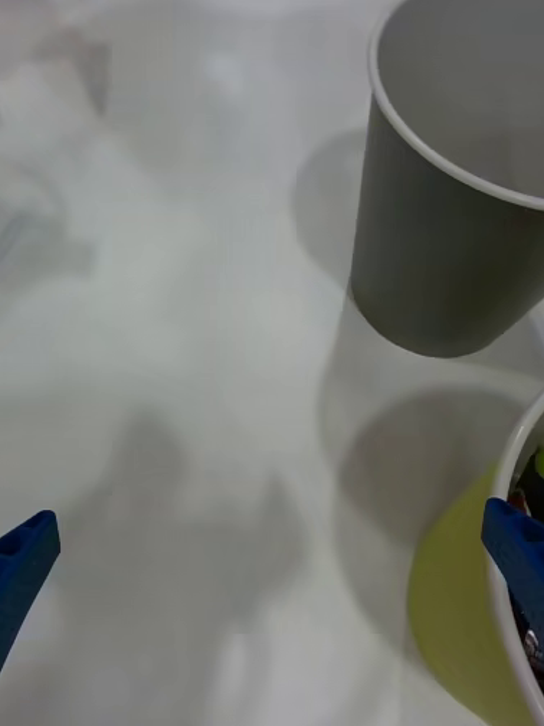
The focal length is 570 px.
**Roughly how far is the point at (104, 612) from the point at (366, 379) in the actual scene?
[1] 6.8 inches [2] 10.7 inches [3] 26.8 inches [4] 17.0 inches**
2

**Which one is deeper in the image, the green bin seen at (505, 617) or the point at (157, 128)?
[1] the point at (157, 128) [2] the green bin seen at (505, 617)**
1

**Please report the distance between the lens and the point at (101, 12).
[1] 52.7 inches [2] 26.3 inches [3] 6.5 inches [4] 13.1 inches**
2

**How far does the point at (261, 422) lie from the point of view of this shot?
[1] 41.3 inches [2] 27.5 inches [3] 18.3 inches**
3

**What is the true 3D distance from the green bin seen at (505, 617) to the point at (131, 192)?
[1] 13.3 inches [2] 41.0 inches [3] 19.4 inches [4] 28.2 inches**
3

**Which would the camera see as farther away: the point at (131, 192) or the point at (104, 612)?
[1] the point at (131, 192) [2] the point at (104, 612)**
1

